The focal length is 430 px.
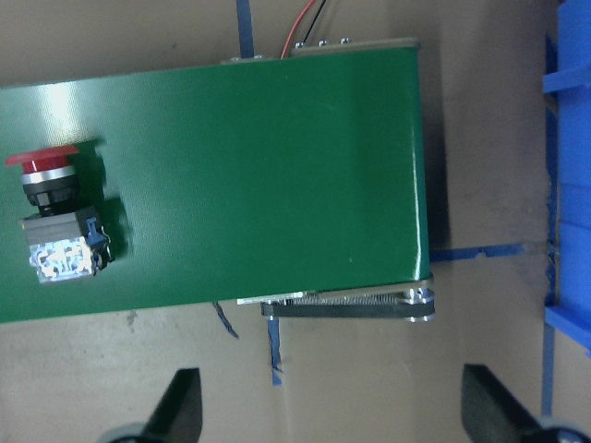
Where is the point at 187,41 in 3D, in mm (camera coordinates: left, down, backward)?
(84, -139, -329)

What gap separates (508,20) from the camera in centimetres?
33.3

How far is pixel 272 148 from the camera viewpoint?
27.5 cm

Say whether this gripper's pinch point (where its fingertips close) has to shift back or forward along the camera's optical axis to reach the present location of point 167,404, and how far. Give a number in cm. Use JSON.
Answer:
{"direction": "back", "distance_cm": 4.1}

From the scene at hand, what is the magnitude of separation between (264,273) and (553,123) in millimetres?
263

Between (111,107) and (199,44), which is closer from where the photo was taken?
(111,107)

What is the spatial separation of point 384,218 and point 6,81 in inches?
11.99

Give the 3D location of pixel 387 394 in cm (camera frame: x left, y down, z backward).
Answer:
(-8.0, 15.4, -38.1)

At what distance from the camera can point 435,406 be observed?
0.384 m

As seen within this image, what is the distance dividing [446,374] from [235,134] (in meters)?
0.278

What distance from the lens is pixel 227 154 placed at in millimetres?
275

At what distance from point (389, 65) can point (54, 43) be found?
0.830ft

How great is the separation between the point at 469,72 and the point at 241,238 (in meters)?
0.223

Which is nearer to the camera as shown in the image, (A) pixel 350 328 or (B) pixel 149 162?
(B) pixel 149 162

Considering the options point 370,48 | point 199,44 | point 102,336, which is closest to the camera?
point 370,48

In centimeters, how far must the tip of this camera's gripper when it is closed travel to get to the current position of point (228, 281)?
13.9

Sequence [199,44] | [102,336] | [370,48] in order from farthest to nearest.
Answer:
1. [102,336]
2. [199,44]
3. [370,48]

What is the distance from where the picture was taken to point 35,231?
0.255m

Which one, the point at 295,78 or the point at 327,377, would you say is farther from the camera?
the point at 327,377

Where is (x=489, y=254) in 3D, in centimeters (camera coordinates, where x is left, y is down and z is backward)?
(-16.3, 2.8, -36.3)

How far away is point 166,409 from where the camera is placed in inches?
4.62

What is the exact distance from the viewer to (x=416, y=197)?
28.3 cm

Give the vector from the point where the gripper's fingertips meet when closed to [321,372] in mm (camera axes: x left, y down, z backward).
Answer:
(-10, 74, -216)

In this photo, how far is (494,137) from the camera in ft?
1.141

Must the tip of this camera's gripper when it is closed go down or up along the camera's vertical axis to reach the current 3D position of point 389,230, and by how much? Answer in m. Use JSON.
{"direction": "up", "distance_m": 0.052}

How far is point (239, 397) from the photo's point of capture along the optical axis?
0.377 m

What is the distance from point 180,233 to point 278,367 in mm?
163
